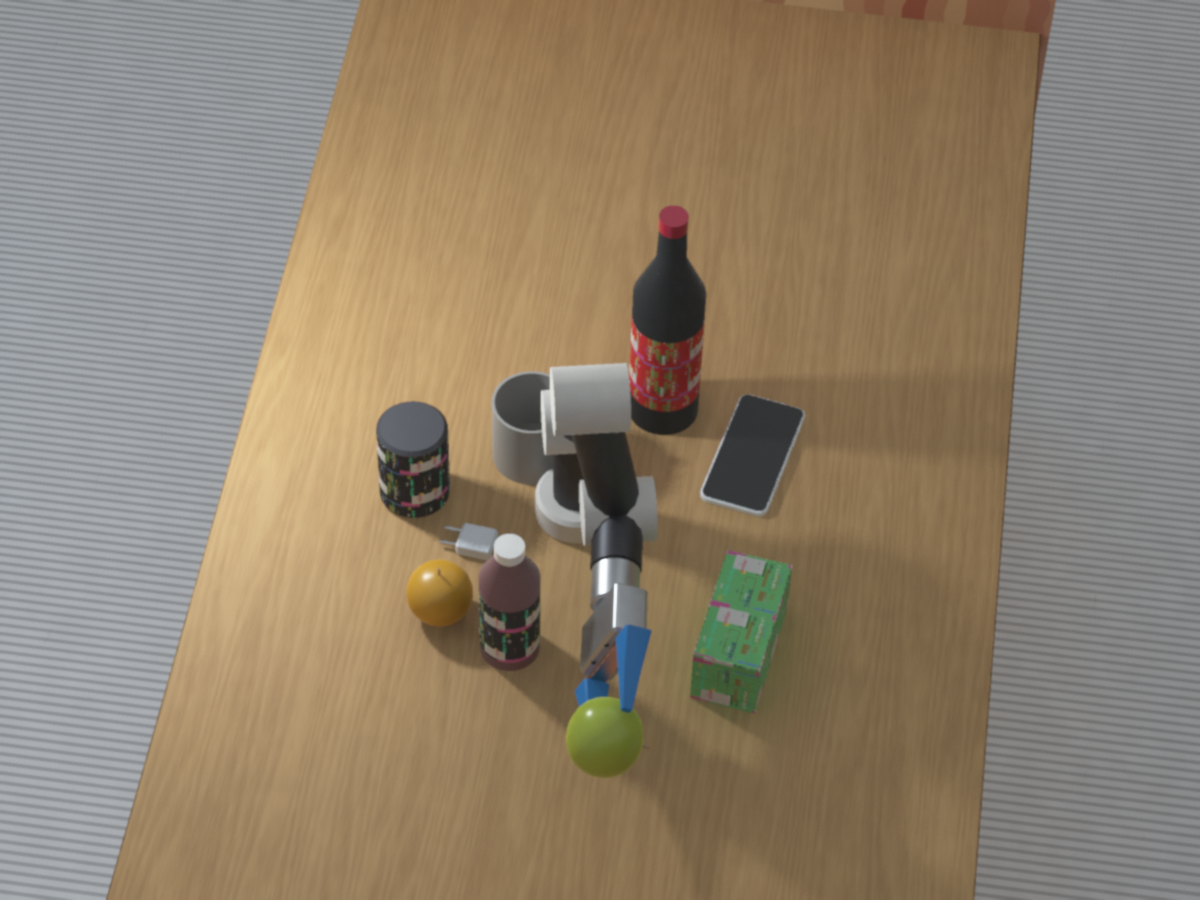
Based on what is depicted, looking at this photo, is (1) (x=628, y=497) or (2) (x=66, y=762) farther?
(2) (x=66, y=762)

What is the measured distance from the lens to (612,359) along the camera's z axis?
3.35 meters

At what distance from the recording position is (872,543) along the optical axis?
320.2cm

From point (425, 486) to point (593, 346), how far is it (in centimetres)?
30.2

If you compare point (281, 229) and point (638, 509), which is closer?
point (638, 509)

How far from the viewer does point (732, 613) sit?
3049mm

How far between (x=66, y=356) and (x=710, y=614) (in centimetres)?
149.7

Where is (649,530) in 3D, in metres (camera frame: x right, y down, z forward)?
(0.049, 0.080, 3.033)

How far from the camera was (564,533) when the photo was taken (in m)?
3.18

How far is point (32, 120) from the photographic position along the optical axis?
453.3 cm

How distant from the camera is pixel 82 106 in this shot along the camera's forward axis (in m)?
4.55

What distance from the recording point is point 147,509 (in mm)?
4081

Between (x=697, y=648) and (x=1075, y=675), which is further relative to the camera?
(x=1075, y=675)

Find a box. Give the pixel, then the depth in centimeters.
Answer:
(740, 631), 303.5 centimeters

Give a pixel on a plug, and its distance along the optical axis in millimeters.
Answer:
[473, 541], 3175 millimeters

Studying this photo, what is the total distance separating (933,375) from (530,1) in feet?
2.42

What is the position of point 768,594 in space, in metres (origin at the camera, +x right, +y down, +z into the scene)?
(0.168, 0.144, 3.064)

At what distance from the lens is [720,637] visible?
3030 mm

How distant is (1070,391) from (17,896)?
5.192 feet
